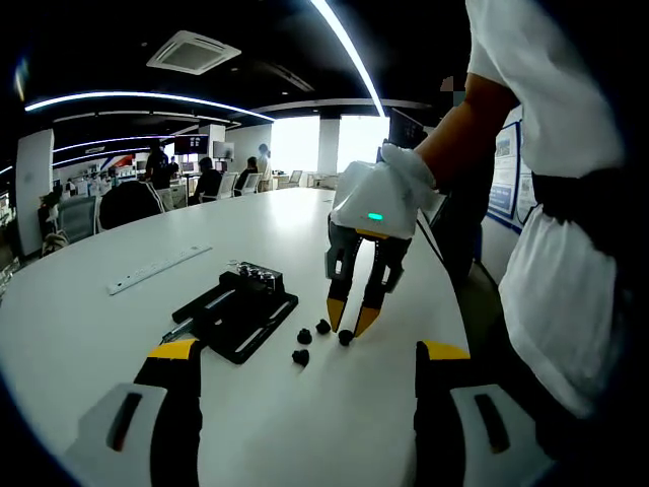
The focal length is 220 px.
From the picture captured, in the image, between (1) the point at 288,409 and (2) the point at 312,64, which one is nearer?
(1) the point at 288,409

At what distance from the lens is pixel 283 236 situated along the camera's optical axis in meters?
0.620

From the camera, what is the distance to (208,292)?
1.032 ft

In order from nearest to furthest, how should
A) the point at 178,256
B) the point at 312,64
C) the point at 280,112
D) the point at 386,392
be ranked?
the point at 386,392 < the point at 178,256 < the point at 312,64 < the point at 280,112

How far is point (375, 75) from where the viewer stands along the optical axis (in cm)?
293.1

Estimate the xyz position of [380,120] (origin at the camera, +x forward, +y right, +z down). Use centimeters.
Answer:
(434.8, 151.8, -305.6)

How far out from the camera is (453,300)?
0.342 m

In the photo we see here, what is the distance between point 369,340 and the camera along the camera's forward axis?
0.841 ft

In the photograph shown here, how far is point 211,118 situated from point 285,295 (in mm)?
6609

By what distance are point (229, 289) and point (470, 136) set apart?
393mm

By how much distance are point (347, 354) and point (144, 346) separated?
0.262 meters

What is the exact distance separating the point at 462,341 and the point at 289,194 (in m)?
1.466

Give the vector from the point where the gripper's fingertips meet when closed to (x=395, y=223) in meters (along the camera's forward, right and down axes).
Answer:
(0.038, 0.055, -0.076)

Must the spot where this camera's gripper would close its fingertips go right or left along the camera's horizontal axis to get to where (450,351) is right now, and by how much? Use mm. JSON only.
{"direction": "right", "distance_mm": 60}

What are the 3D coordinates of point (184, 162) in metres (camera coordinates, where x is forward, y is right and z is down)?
(2.935, -2.264, -1.439)

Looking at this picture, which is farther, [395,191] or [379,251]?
[379,251]

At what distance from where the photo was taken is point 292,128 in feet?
17.492

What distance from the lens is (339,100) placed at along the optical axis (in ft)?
13.366

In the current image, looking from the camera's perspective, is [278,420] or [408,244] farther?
[408,244]

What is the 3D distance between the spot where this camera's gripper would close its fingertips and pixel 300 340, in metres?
0.145

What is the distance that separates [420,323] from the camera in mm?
286

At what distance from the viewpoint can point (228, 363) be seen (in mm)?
202

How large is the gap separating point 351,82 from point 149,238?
15.149 ft

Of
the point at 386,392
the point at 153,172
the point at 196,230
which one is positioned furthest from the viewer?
the point at 153,172

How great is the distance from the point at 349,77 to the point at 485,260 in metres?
4.012

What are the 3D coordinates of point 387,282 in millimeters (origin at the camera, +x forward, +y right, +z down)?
(221, 76, 38)

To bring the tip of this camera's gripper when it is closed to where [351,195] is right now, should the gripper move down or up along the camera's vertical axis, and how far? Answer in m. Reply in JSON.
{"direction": "up", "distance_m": 0.099}
